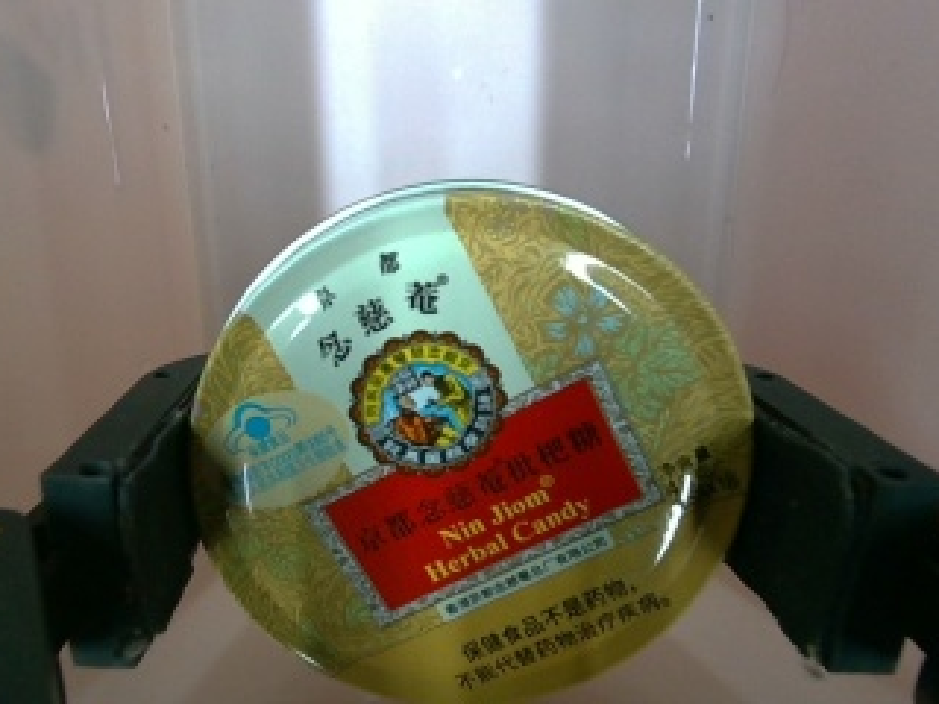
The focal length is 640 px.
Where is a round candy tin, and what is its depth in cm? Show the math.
Position in the image: (470, 403)
Edges: (195, 441), (749, 441)
Size in pixels = 749 - 195 = 554 px
Actual size ≈ 6.2 cm
Distance from the camera = focal length · actual size / size in pixels = 640 · 6.2 / 554 = 7.2 cm
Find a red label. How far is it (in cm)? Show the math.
Position in the image: (429, 529)
Edges: (358, 562), (614, 437)
Size in pixels = √((614 - 358)² + (562 - 437)²) = 285 px
Actual size ≈ 3.1 cm
Distance from the camera = focal length · actual size / size in pixels = 640 · 3.1 / 285 = 7.0 cm
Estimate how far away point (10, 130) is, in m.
0.16
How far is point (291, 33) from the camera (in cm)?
15.7
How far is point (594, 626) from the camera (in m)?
0.07
